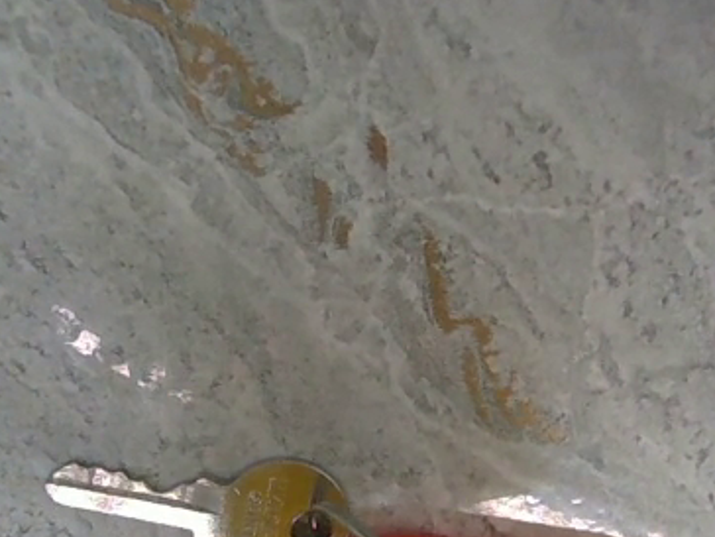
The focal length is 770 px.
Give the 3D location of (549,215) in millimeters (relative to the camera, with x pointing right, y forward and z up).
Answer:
(23, 92, 6)

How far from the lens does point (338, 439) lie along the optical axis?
0.100 m

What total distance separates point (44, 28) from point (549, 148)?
0.058 meters

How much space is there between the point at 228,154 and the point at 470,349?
0.123 ft

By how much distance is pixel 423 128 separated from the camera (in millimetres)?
89

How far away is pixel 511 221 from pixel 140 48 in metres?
0.046

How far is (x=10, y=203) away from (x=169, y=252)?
0.019m

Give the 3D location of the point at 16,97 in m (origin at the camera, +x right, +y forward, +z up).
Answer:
(-0.038, 0.088, 0.019)

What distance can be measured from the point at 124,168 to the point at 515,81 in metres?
0.046

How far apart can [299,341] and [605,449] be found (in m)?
0.043

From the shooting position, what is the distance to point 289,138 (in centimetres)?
8.9

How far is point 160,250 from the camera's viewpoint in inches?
3.66

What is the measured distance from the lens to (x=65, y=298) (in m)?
0.095

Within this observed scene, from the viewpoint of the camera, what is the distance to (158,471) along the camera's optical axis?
0.101 meters

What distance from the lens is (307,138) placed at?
0.293 feet

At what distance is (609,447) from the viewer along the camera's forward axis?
10.0cm

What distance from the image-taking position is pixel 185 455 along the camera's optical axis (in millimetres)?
100

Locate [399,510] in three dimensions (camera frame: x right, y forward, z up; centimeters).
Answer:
(0.6, 10.3, -3.3)
